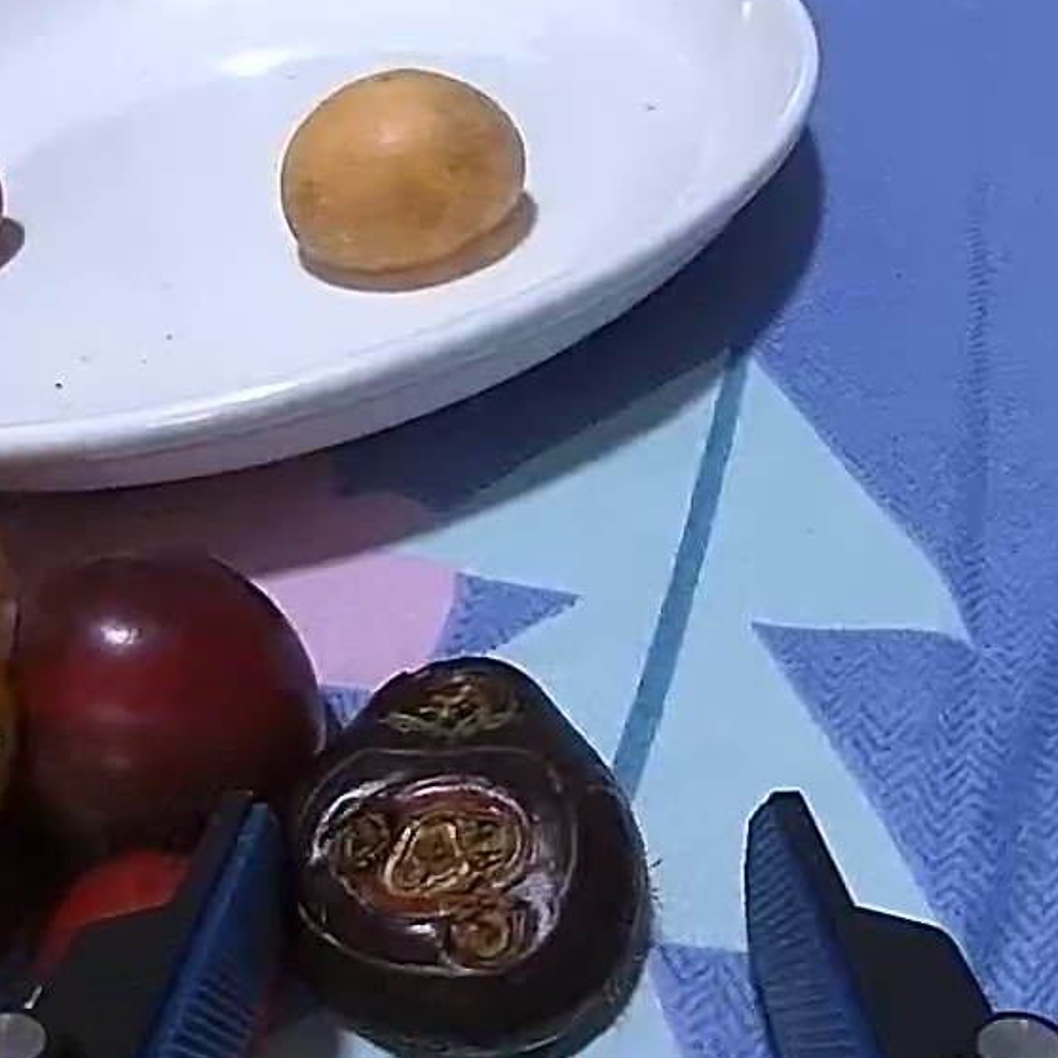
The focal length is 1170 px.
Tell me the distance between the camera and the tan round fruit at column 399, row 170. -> 20.1 centimetres.
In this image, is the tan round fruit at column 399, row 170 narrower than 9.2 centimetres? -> Yes.
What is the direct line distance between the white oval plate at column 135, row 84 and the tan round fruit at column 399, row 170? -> 14.8 centimetres.
